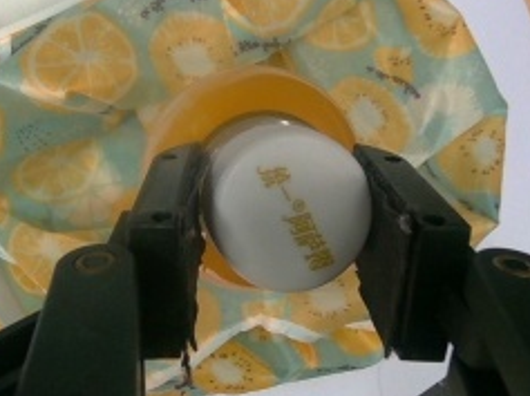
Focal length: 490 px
For the white cap at pixel (285, 202), the width is 3.1 cm.
